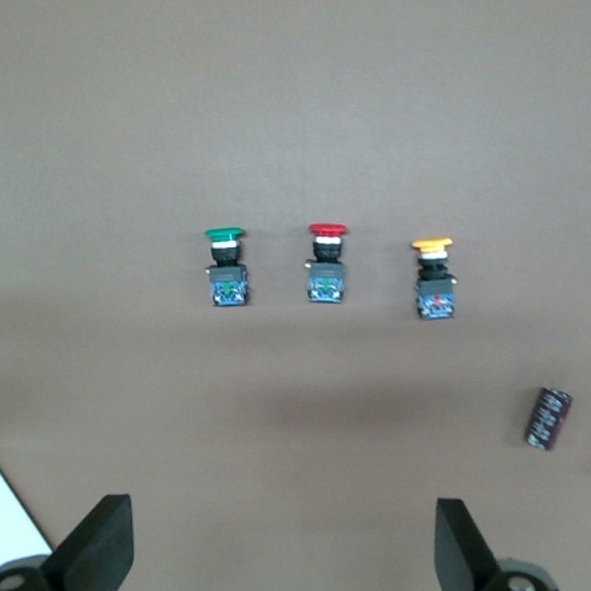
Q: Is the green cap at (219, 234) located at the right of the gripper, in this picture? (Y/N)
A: N
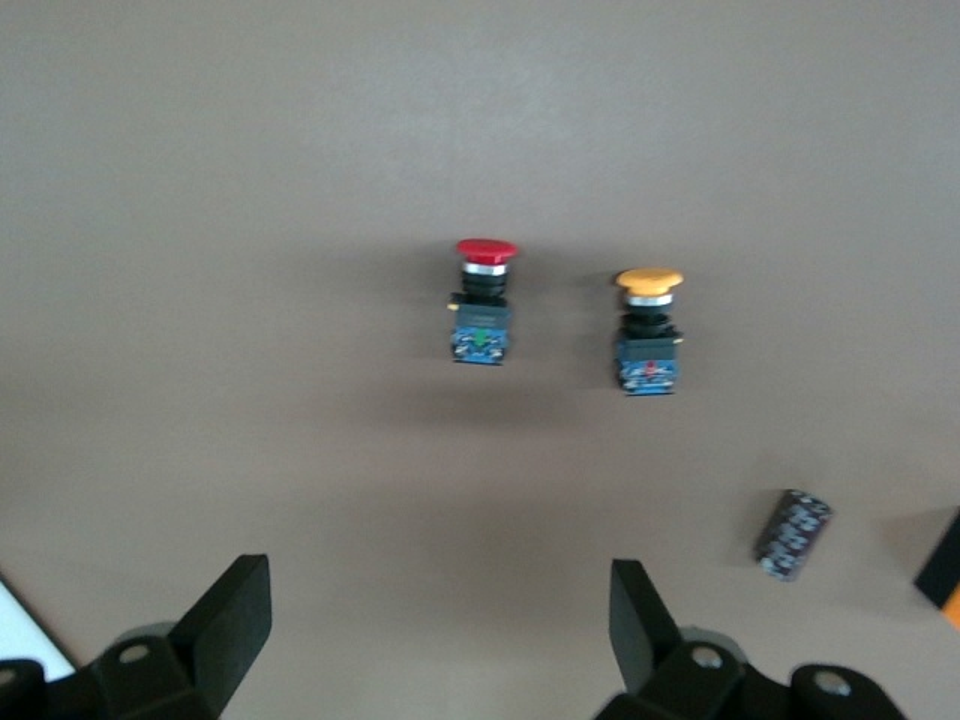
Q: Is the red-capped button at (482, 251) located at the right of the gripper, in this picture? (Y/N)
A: Y
